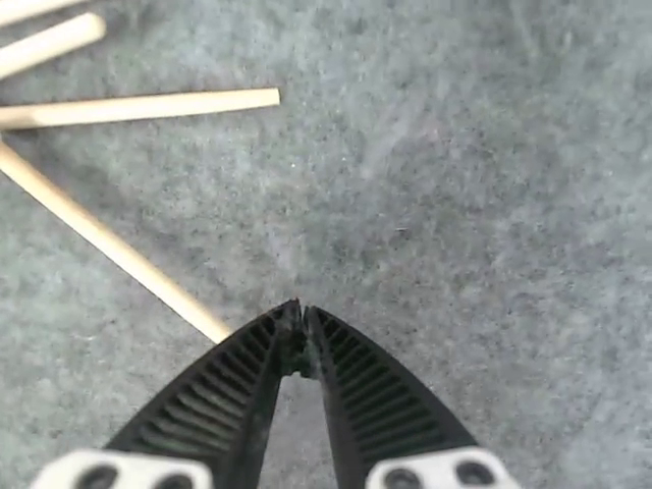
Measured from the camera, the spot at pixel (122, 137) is 5.1 in away.
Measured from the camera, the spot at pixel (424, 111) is 5.3 in away.
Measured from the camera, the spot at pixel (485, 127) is 5.4 in away.
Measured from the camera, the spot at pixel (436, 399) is 3.7 in away.
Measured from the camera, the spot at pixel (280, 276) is 5.4 in away.
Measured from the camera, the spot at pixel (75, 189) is 5.1 in away.
